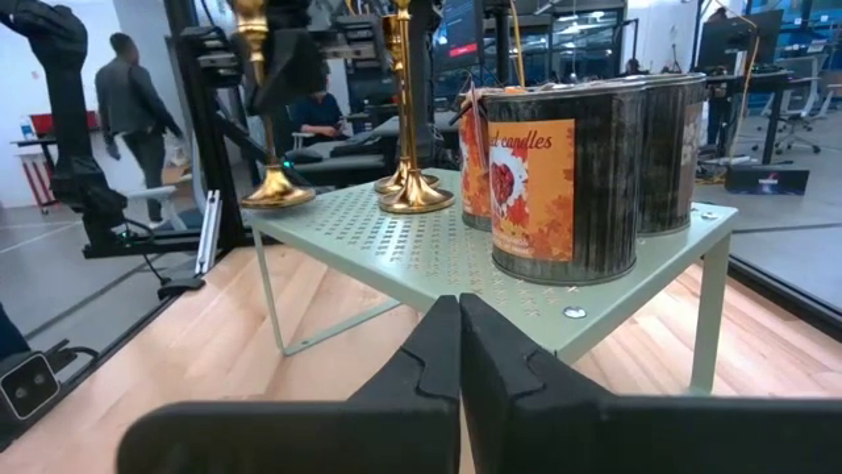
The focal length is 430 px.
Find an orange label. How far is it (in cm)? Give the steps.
Location: (533, 150)
Edges: (531, 121), (531, 257)
Span in the image = 257 - 121 = 136 px
Actual span: about 5.8 cm
Depth = focal length * actual span / span in the image = 430 * 5.8 / 136 = 18.3 cm
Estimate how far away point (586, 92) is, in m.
0.159
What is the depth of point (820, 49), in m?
3.354
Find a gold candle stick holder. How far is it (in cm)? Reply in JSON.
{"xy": [279, 195], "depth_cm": 37.1}
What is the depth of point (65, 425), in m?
0.366
